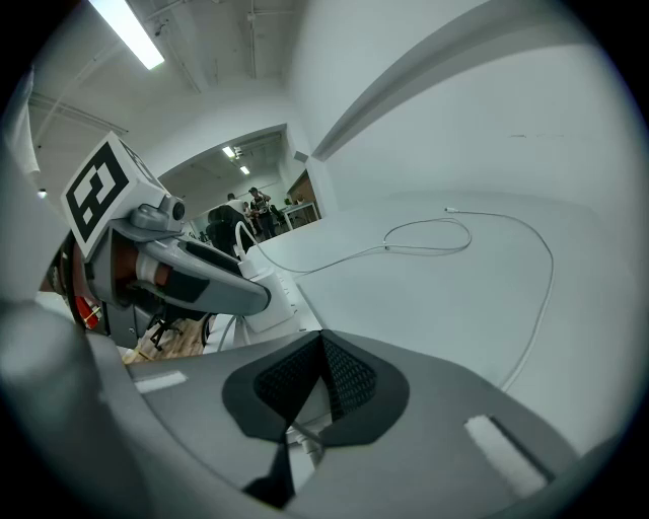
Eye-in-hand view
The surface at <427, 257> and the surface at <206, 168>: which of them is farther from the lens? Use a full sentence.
Of the surface at <427, 257> and the surface at <206, 168>, the camera is farther from the surface at <206, 168>.
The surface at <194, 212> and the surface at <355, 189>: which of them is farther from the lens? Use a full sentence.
Of the surface at <194, 212> and the surface at <355, 189>, the camera is farther from the surface at <194, 212>.
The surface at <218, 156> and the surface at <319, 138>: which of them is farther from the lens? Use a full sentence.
Of the surface at <218, 156> and the surface at <319, 138>, the camera is farther from the surface at <218, 156>.
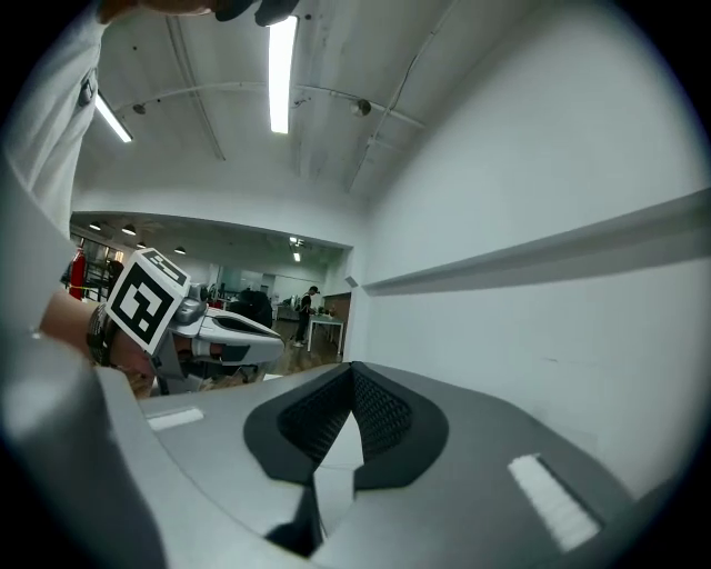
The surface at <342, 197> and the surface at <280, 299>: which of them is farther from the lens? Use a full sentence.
Of the surface at <342, 197> and the surface at <280, 299>, the camera is farther from the surface at <280, 299>.
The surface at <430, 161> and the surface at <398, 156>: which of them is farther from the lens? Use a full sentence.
Of the surface at <430, 161> and the surface at <398, 156>, the camera is farther from the surface at <398, 156>.
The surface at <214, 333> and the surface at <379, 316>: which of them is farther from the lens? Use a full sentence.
Of the surface at <214, 333> and the surface at <379, 316>, the camera is farther from the surface at <379, 316>.
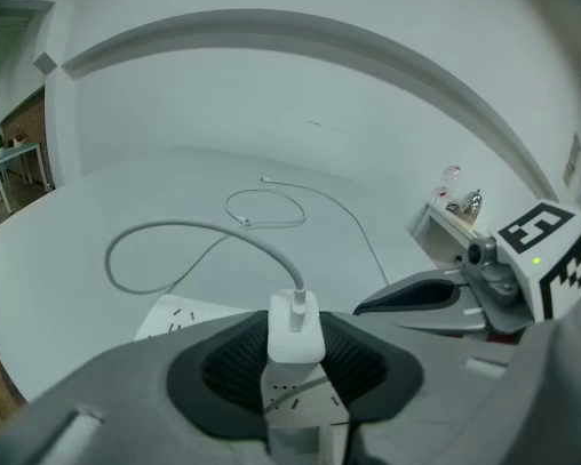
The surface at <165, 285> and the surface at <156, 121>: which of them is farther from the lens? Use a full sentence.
Of the surface at <165, 285> and the surface at <156, 121>, the camera is farther from the surface at <156, 121>.
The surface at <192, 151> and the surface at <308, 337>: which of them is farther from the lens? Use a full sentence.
Of the surface at <192, 151> and the surface at <308, 337>, the camera is farther from the surface at <192, 151>.
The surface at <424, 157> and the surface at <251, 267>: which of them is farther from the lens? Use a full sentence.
Of the surface at <424, 157> and the surface at <251, 267>, the camera is farther from the surface at <424, 157>.
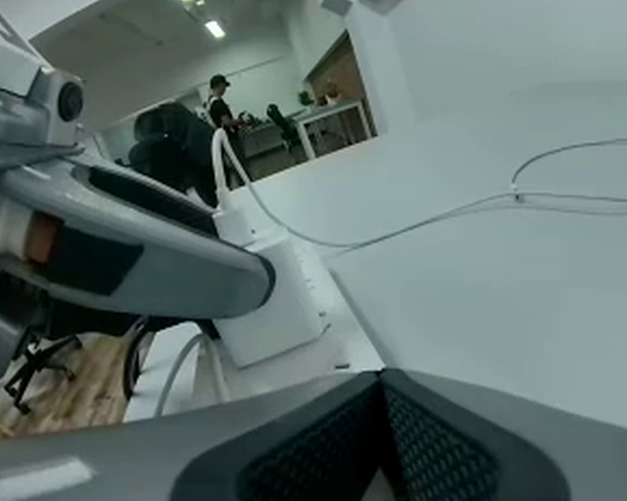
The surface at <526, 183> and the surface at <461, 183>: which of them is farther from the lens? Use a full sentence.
Of the surface at <526, 183> and the surface at <461, 183>, the camera is farther from the surface at <461, 183>.
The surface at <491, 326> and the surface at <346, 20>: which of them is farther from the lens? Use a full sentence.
Of the surface at <491, 326> and the surface at <346, 20>, the camera is farther from the surface at <346, 20>.
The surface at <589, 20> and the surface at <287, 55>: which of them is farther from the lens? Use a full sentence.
Of the surface at <589, 20> and the surface at <287, 55>, the camera is farther from the surface at <287, 55>.
